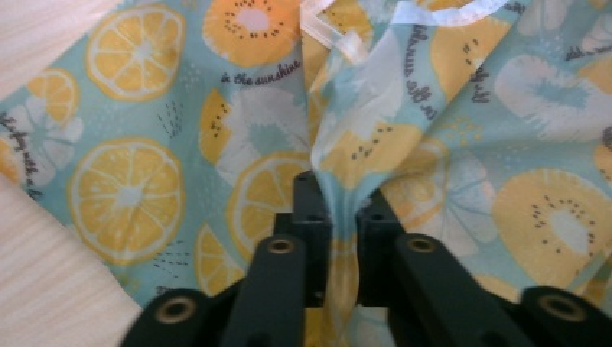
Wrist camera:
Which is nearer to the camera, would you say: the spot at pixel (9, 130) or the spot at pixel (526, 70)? the spot at pixel (9, 130)
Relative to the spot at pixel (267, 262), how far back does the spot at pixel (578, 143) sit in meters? 0.10 metres
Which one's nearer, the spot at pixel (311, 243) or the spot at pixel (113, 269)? the spot at pixel (311, 243)
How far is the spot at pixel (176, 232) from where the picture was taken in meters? 0.13 metres
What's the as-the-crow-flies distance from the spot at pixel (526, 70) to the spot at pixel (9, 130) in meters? 0.25 metres
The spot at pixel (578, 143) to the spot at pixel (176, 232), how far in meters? 0.20 metres
